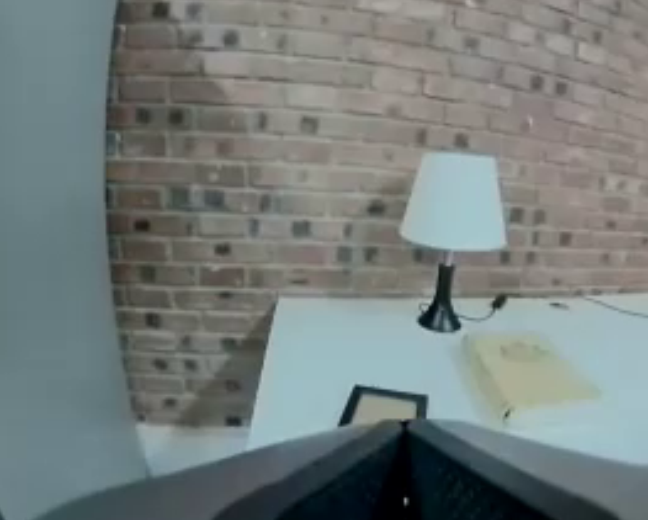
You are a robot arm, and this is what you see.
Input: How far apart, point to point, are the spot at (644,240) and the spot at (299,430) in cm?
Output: 115.5 cm
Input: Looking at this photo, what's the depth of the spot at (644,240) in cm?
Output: 90.8 cm
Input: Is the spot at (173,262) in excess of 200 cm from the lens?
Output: no
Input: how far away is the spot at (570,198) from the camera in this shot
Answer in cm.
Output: 85.5 cm
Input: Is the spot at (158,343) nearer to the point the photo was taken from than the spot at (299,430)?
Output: no
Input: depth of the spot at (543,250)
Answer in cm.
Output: 89.6 cm
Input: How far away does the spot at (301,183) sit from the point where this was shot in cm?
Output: 81.4 cm
